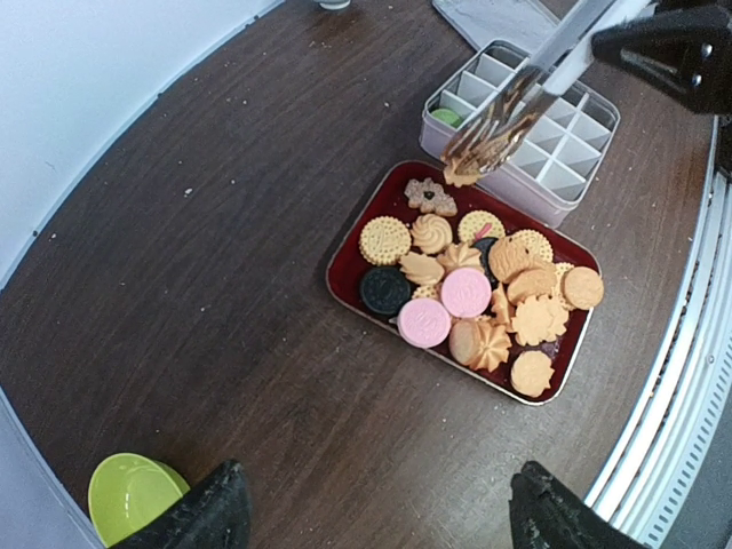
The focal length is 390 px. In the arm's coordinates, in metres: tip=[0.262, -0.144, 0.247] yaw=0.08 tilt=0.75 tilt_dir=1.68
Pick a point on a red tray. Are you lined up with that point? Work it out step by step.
Red tray: at (347, 269)
Going straight down, the gripper lands at: (386, 434)
Gap right in the picture ≈ -0.035 m
Gap up in the picture ≈ 0.149 m
Picture right, in the arm's axes = (cos(yaw), sin(yaw)) = (cos(0.08), sin(0.08)) = (0.997, 0.080)
Picture up, in the arm's axes = (-sin(yaw), cos(yaw)) = (-0.080, 0.997)
Move = gap right × picture right + gap up × picture up = -0.035 × (0.997, 0.080) + 0.149 × (-0.080, 0.997) = (-0.047, 0.146) m
Goal = tip + move = (0.262, -0.144) + (-0.047, 0.146) = (0.215, 0.002) m
Distance to move = √((-0.047)² + 0.146²) = 0.153 m
Lined up (within 0.02 m)? 0.153 ≥ 0.02, so no
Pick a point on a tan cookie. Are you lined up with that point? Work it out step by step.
Tan cookie: at (583, 288)
Going straight down, the gripper lands at: (386, 434)
Gap right in the picture ≈ 0.190 m
Gap up in the picture ≈ 0.126 m
Picture right, in the arm's axes = (cos(yaw), sin(yaw)) = (cos(0.08), sin(0.08)) = (0.997, 0.080)
Picture up, in the arm's axes = (-sin(yaw), cos(yaw)) = (-0.080, 0.997)
Move = gap right × picture right + gap up × picture up = 0.190 × (0.997, 0.080) + 0.126 × (-0.080, 0.997) = (0.179, 0.141) m
Goal = tip + move = (0.262, -0.144) + (0.179, 0.141) = (0.441, -0.003) m
Distance to move = √(0.179² + 0.141²) = 0.228 m
Lined up (within 0.02 m)? 0.228 ≥ 0.02, so no
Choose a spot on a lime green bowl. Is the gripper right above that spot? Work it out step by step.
Lime green bowl: at (133, 488)
Going straight down, the gripper lands at: (386, 434)
Gap right in the picture ≈ -0.240 m
Gap up in the picture ≈ -0.074 m
Picture right, in the arm's axes = (cos(yaw), sin(yaw)) = (cos(0.08), sin(0.08)) = (0.997, 0.080)
Picture up, in the arm's axes = (-sin(yaw), cos(yaw)) = (-0.080, 0.997)
Move = gap right × picture right + gap up × picture up = -0.240 × (0.997, 0.080) + (-0.074) × (-0.080, 0.997) = (-0.233, -0.093) m
Goal = tip + move = (0.262, -0.144) + (-0.233, -0.093) = (0.029, -0.237) m
Distance to move = √((-0.233)² + (-0.093)²) = 0.251 m
Lined up (within 0.02 m)? 0.251 ≥ 0.02, so no
